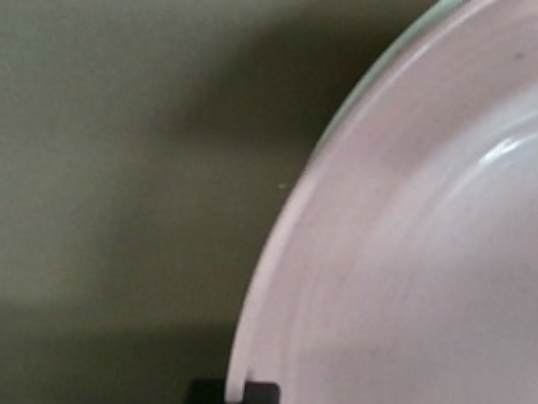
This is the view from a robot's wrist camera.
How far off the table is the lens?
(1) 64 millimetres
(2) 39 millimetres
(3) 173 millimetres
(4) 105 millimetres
(3) 173 millimetres

